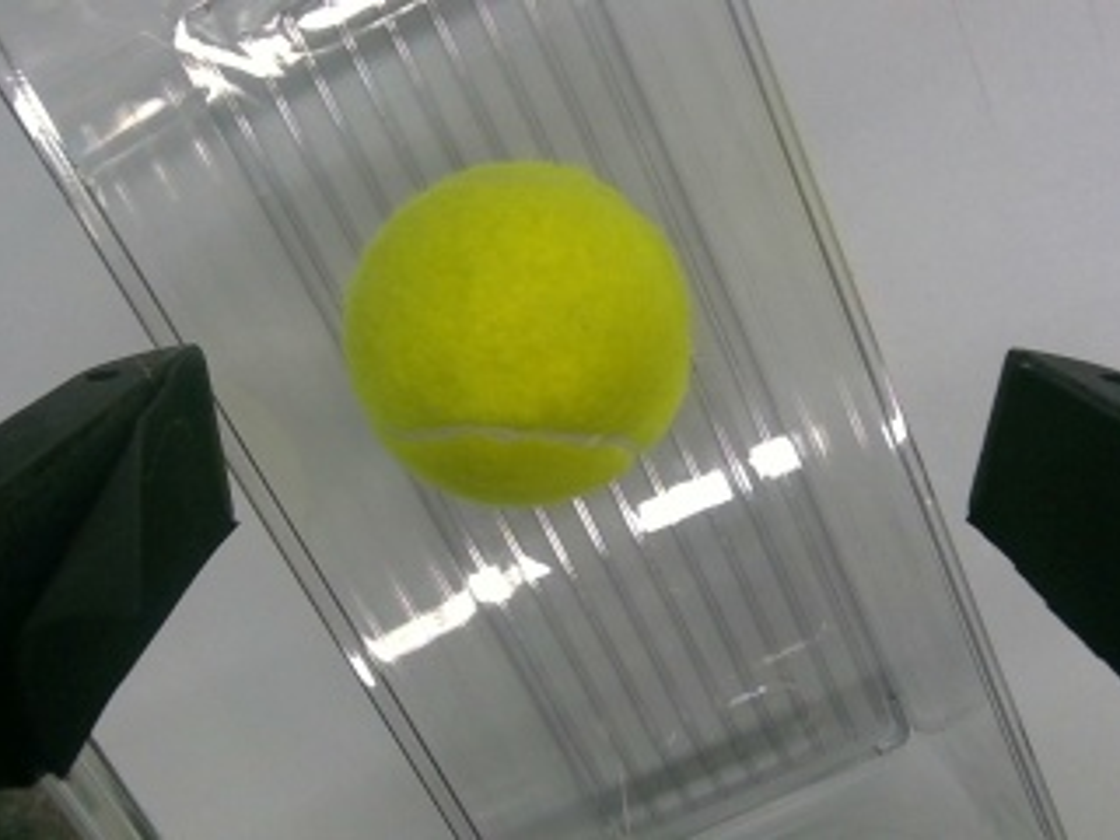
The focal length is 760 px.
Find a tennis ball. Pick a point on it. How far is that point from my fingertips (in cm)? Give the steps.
Where the fingertips would meet: pixel (600, 387), depth ≈ 10.8 cm
Tennis ball: pixel (519, 302), depth ≈ 12.0 cm
Forward = object depth − fingertip depth = 12.0 − 10.8 = 1.2 cm
Right of the fingertips ≈ -1.2 cm
Down from the fingertips ≈ -1.4 cm
Straight-line distance = √(forward² + right² + down²) = √(1.2² + (-1.2)² + (-1.4)²) = 2.2 cm
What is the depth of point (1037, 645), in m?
0.21
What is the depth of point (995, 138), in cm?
18.2
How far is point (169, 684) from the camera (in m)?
0.20
